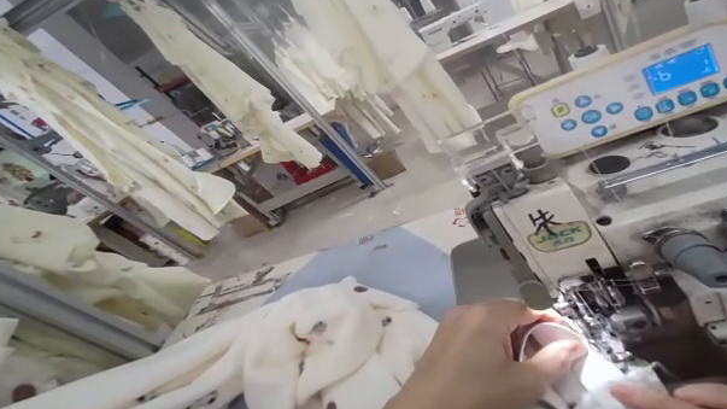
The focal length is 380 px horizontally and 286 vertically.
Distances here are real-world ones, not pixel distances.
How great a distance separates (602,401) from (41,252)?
842mm

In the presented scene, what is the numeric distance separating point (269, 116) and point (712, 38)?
151.9 centimetres

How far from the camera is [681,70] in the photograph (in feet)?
0.671

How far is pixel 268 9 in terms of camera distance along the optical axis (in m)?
2.310

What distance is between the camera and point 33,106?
3.549 ft

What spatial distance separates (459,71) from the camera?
84.73 inches

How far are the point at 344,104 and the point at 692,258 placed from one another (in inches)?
111.77

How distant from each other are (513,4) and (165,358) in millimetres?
2912

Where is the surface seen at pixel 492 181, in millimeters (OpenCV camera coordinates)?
(68, -16, 192)

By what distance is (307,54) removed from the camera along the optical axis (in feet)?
8.368

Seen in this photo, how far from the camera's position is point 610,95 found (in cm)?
22.0

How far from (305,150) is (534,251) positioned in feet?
5.084

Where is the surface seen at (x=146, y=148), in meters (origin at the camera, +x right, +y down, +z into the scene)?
(-0.637, -0.227, 1.183)

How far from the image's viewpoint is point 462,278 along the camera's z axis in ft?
1.179

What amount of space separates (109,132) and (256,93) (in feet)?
1.682

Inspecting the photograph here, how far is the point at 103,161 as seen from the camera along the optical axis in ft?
3.856

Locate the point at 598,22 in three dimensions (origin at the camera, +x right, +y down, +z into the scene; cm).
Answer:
(127.2, -130.5, 182.2)

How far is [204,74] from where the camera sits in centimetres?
135.5
